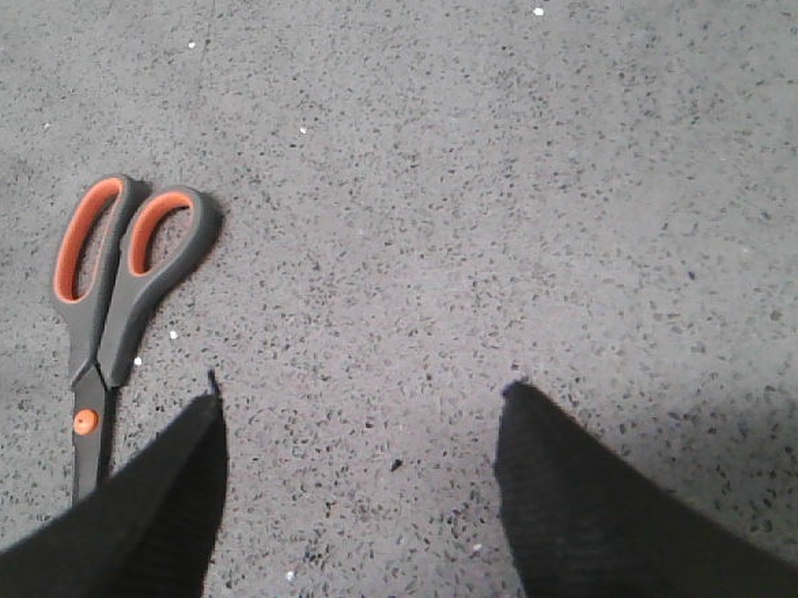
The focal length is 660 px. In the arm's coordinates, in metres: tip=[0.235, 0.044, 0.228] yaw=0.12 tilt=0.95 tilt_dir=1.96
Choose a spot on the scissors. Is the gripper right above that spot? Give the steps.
Scissors: pixel (108, 315)
Where the gripper would land: (502, 533)
Offset right in the image ~ -0.155 m
Offset up in the image ~ 0.098 m
Image right, in the arm's axes = (cos(yaw), sin(yaw)) = (cos(0.12), sin(0.12)) = (0.993, 0.120)
Image up, in the arm's axes = (-sin(yaw), cos(yaw)) = (-0.120, 0.993)
Move = offset right * image right + offset up * image up = -0.155 * (0.993, 0.120) + 0.098 * (-0.120, 0.993) = (-0.166, 0.079) m
New position = tip + move = (0.235, 0.044) + (-0.166, 0.079) = (0.069, 0.123) m
Distance to move = sqrt((-0.166)**2 + 0.079**2) = 0.184 m
Lined up (within 0.02 m)? 0.184 >= 0.02, so no
